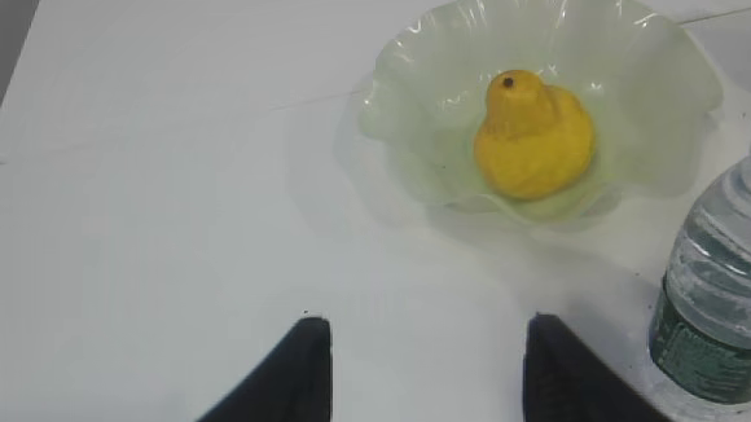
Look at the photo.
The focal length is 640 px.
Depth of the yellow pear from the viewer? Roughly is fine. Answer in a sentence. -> The distance from the camera to the yellow pear comes out to 37 centimetres.
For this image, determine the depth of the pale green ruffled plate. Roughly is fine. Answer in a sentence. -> From the viewpoint of this photo, the pale green ruffled plate is 46 centimetres away.
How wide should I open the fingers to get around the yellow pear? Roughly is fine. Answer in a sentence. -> For the yellow pear, the width is 7 centimetres.
